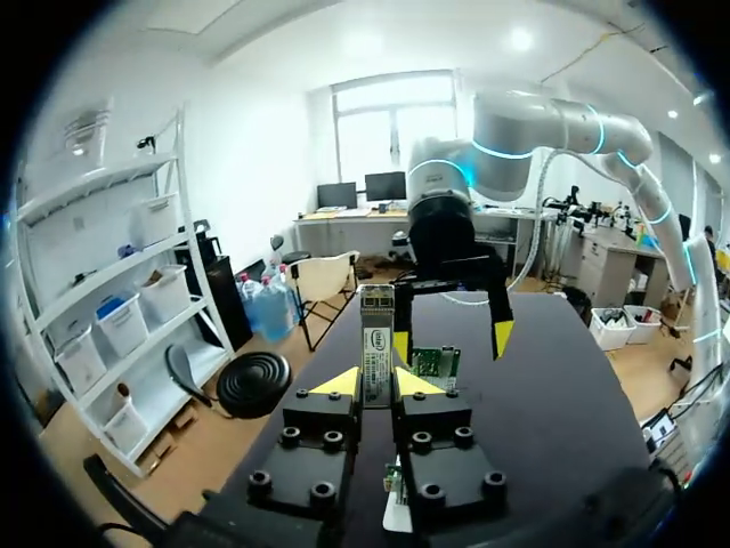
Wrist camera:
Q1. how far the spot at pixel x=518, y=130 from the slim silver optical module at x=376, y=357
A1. I get 31.5 cm.

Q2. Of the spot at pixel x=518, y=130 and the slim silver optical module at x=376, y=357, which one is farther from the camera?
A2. The spot at pixel x=518, y=130 is deeper.

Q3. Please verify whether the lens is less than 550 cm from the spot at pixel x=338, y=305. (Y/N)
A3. Y

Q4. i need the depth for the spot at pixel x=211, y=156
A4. About 154.9 cm.

